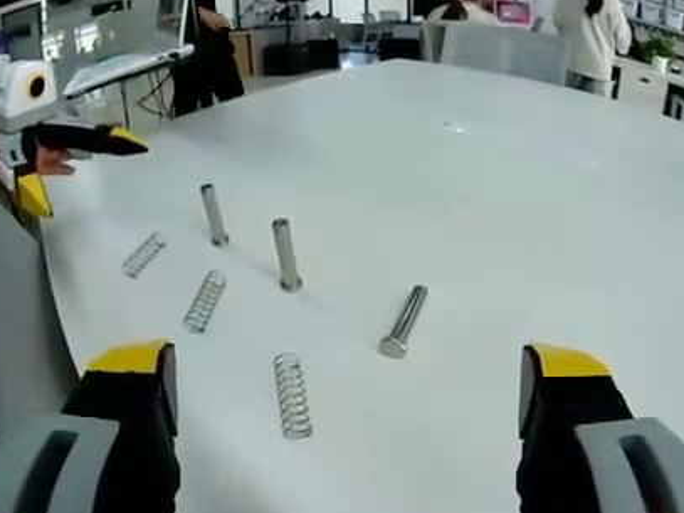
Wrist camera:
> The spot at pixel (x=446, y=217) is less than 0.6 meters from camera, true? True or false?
true
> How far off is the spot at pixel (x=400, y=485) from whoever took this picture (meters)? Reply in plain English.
The spot at pixel (x=400, y=485) appears at a camera distance of 0.153 meters.
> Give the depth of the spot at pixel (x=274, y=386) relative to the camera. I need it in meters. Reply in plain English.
The z-distance from the camera to the spot at pixel (x=274, y=386) is 0.205 meters.
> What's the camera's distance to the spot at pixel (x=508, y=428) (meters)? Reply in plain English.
The camera depth at the spot at pixel (x=508, y=428) is 0.170 meters.
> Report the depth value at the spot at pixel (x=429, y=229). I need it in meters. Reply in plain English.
The image puts the spot at pixel (x=429, y=229) at a depth of 0.323 meters.
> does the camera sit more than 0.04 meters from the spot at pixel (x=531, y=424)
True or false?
true
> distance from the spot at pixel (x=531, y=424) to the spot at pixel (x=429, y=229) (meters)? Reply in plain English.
Going straight from the spot at pixel (x=531, y=424) to the spot at pixel (x=429, y=229) covers 0.253 meters.
